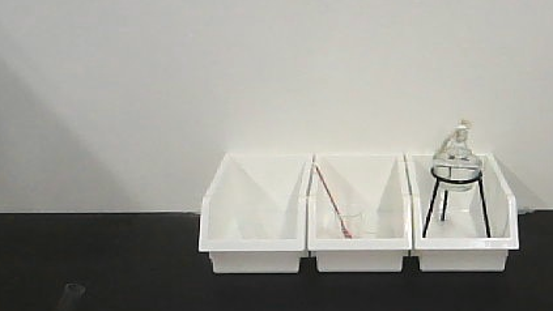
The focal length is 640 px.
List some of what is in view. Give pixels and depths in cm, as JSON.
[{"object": "small beaker in bin", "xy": [344, 222], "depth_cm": 107.4}, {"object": "glass alcohol lamp", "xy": [456, 167], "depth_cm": 101.6}]
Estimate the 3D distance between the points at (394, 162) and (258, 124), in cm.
24.3
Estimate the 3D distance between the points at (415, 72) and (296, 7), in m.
0.219
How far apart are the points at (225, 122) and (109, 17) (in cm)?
24.4
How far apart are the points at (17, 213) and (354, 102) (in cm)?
64.3
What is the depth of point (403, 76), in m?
1.071
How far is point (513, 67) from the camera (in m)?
1.067
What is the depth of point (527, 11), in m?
1.034
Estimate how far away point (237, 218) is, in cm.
113.2
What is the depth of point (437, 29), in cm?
104.2
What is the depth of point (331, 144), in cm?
111.9
